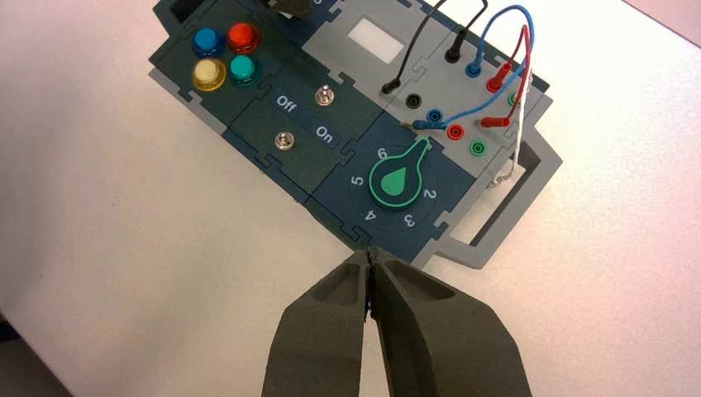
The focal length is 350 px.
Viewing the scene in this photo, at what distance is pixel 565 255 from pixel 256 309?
325mm

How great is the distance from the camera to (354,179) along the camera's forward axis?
29.9 cm

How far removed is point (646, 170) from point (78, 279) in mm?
626

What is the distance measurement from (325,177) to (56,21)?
436mm

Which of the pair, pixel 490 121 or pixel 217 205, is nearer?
pixel 490 121

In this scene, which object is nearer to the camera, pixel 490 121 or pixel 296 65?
pixel 490 121

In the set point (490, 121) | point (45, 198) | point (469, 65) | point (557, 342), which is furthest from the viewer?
point (45, 198)

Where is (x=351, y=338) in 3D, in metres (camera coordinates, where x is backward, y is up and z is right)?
(-0.072, -0.028, 0.001)

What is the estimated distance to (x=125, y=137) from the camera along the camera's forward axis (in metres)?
0.41

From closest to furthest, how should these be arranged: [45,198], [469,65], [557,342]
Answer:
1. [469,65]
2. [557,342]
3. [45,198]

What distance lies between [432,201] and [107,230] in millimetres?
354

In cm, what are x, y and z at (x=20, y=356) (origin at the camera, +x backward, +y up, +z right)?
(-38.7, -17.3, -36.0)

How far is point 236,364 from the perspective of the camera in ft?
1.18

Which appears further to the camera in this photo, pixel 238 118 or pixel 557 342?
pixel 557 342

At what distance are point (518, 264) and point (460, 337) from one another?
1.077 feet

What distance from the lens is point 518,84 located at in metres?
0.30

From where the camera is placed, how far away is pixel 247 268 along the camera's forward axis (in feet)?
1.23

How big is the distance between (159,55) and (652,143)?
516 mm

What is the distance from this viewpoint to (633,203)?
1.195 ft

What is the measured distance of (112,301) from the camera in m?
0.38

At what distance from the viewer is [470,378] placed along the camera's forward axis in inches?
2.74

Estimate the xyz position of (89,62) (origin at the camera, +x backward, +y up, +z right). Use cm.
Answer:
(-43.2, 17.2, -31.7)

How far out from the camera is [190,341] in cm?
36.5
